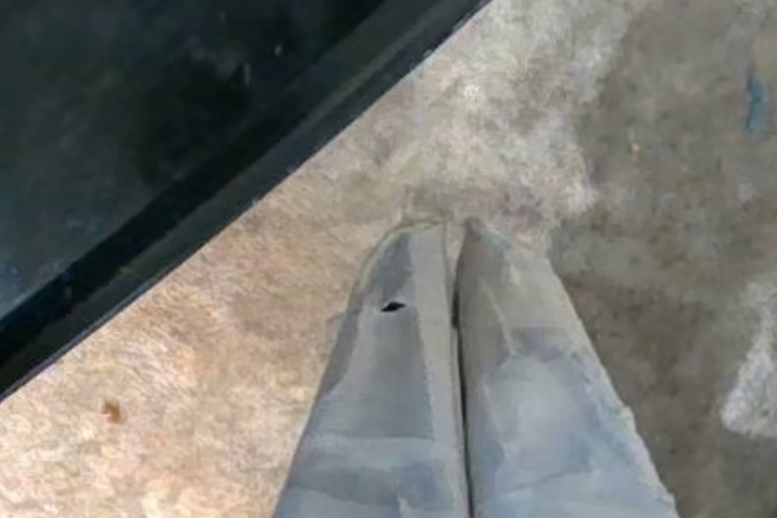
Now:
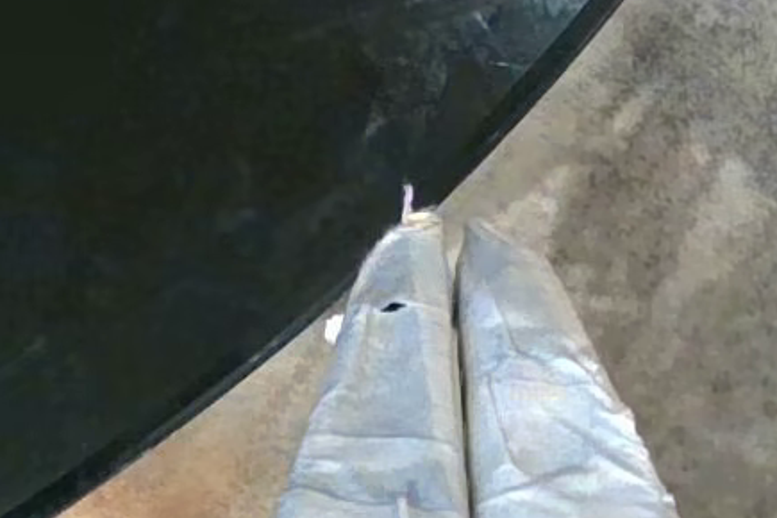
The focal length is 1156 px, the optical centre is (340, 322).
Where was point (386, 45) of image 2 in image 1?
out of view
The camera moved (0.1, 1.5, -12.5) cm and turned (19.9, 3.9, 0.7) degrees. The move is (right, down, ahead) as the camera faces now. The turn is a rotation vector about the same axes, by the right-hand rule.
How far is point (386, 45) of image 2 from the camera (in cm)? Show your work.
Same point in image 1: out of view, so can't triangulate
Estimated depth ≈ 21.9 cm
